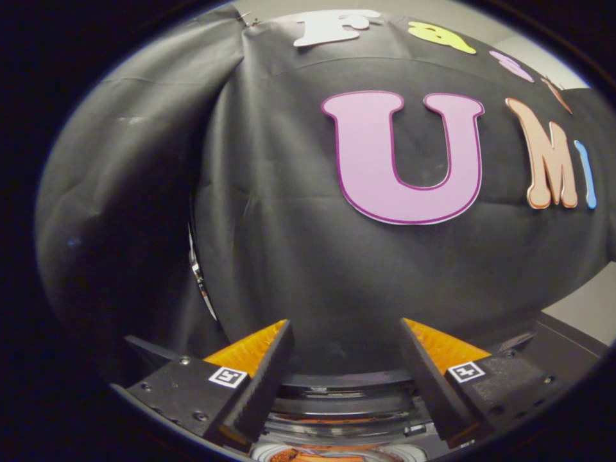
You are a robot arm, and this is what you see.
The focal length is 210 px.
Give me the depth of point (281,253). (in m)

0.385

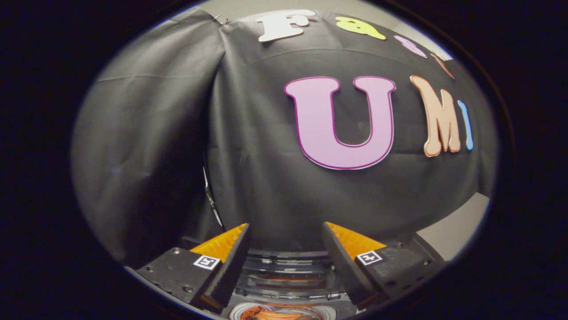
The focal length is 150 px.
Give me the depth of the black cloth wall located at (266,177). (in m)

0.415

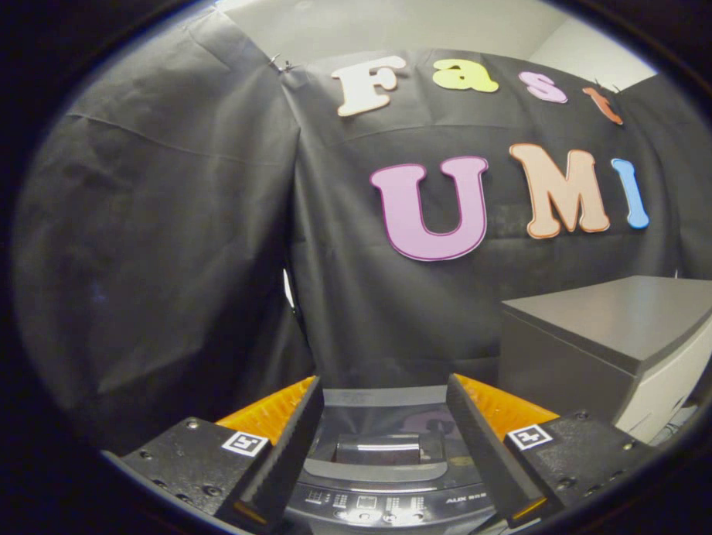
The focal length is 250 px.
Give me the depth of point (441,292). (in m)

0.623

